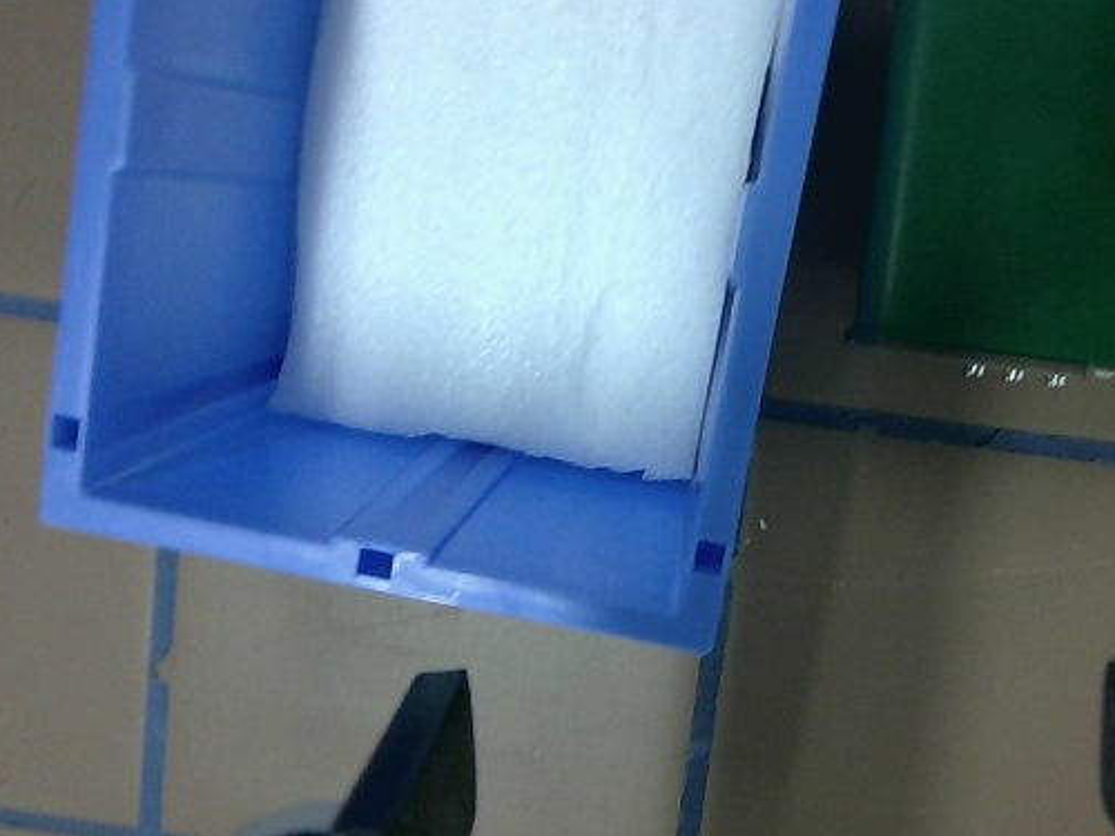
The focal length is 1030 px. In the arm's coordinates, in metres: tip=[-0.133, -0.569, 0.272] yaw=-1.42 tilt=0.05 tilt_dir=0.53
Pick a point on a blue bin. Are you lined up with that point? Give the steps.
Blue bin: at (170, 453)
Going straight down, the gripper lands at: (755, 489)
Offset right in the image ≈ -0.192 m
Offset up in the image ≈ 0.005 m
Image right, in the arm's axes = (cos(yaw), sin(yaw)) = (cos(-1.42), sin(-1.42)) = (0.150, -0.989)
Image up, in the arm's axes = (-sin(yaw), cos(yaw)) = (0.989, 0.150)
Move = offset right · image right + offset up · image up = -0.192 · (0.150, -0.989) + 0.005 · (0.989, 0.150) = (-0.024, 0.191) m
New position = tip + move = (-0.133, -0.569) + (-0.024, 0.191) = (-0.157, -0.378) m
Length of the move = √((-0.024)² + 0.191²) = 0.193 m
Lined up (within 0.02 m)? 0.193 ≥ 0.02, so no
